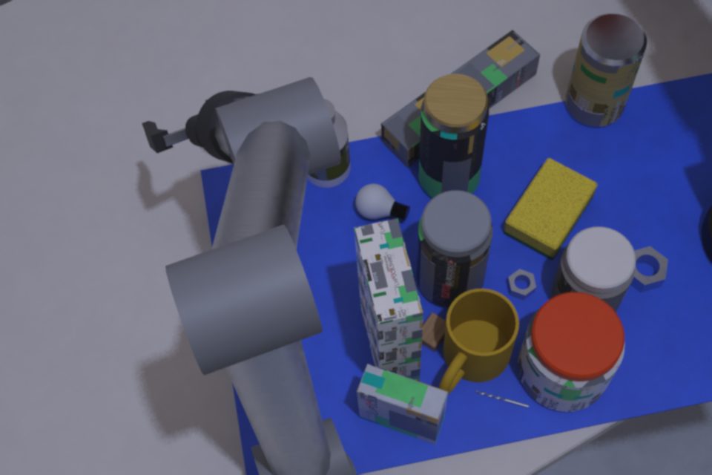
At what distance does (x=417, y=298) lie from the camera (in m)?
0.85

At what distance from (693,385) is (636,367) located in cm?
5.7

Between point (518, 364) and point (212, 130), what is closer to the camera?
point (212, 130)

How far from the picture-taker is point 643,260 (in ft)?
3.45

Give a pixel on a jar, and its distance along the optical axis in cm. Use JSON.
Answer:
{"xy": [452, 134], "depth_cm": 97.5}

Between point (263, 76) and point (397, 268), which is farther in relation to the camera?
point (263, 76)

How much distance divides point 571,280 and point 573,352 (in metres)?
0.08

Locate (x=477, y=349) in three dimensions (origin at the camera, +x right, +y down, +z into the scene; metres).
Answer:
(0.121, 0.111, 1.017)

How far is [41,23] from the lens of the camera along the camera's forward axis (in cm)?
122.9

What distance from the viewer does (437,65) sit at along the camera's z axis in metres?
1.18

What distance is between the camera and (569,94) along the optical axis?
1.12m

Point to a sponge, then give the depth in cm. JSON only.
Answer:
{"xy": [549, 208], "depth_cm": 105.6}

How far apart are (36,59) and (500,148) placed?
55.4 centimetres

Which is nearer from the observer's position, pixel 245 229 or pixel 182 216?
pixel 245 229

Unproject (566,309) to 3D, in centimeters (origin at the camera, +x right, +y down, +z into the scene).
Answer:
(19.2, 6.6, 92.9)

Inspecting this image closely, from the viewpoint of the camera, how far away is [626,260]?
950 millimetres

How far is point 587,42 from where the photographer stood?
3.390 ft

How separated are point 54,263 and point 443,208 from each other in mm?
430

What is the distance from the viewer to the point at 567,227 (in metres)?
1.05
